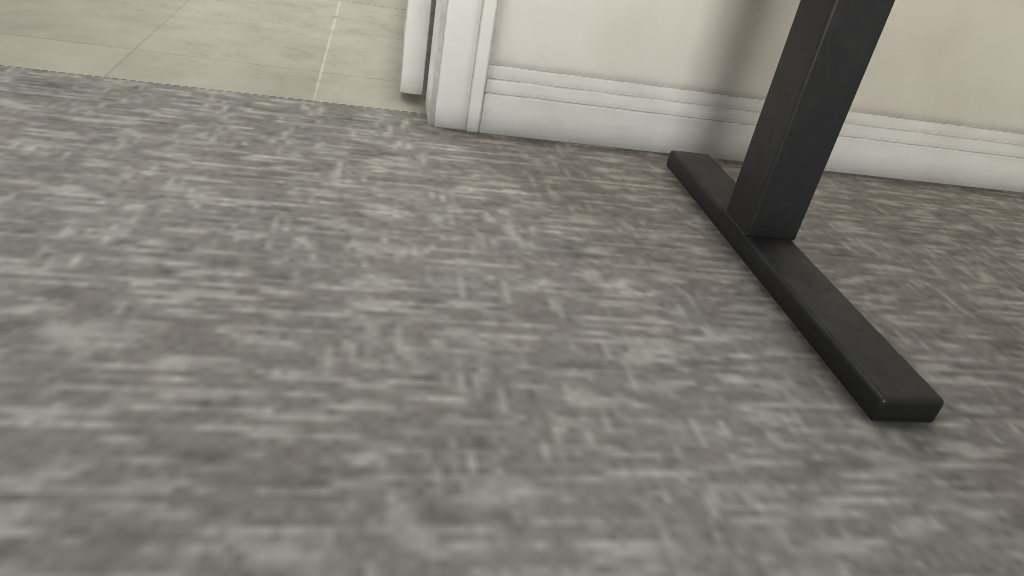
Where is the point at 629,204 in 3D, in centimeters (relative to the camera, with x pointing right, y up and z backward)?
(16.4, 11.7, -101.2)

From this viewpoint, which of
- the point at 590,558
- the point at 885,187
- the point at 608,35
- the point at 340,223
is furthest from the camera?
the point at 885,187

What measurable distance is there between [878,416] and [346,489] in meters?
0.482

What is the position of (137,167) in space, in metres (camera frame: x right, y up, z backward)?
(-0.445, 0.143, -0.860)

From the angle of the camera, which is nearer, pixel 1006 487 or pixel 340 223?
pixel 1006 487

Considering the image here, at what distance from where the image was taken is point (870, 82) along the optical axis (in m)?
1.217

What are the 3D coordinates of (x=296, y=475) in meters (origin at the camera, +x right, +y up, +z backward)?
(-0.151, -0.132, -0.507)

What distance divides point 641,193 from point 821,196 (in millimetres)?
333

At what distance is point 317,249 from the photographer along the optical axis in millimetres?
770

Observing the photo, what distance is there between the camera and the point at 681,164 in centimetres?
110.8

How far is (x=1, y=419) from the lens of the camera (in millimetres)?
506

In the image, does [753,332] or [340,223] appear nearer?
[753,332]

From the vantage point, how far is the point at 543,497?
1.733ft

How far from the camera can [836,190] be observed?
1.207m

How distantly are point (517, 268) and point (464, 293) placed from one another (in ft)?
0.287

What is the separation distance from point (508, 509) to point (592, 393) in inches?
6.31

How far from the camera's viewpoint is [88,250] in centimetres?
69.8

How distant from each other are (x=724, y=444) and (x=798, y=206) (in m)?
0.406

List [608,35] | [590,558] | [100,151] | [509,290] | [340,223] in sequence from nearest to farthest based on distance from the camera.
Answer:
[590,558] → [509,290] → [340,223] → [100,151] → [608,35]

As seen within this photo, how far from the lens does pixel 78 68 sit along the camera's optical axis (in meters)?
1.100

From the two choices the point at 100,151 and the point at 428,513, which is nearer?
the point at 428,513

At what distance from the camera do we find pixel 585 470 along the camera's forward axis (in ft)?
1.832

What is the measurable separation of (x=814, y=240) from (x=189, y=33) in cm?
115.1
